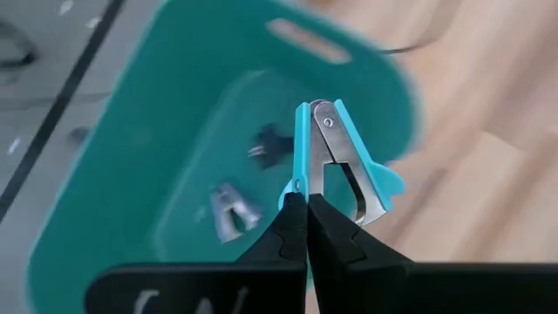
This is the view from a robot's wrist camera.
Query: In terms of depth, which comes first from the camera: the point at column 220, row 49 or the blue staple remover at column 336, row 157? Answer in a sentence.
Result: I'd say the blue staple remover at column 336, row 157.
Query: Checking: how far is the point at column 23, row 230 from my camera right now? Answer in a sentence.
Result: It's roughly 52.7 inches from the lens.
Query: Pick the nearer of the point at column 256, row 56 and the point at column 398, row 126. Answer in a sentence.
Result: That would be the point at column 398, row 126.
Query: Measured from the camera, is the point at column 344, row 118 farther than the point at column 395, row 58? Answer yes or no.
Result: No
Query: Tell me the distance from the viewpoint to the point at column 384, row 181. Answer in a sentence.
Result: Its depth is about 5.2 inches.
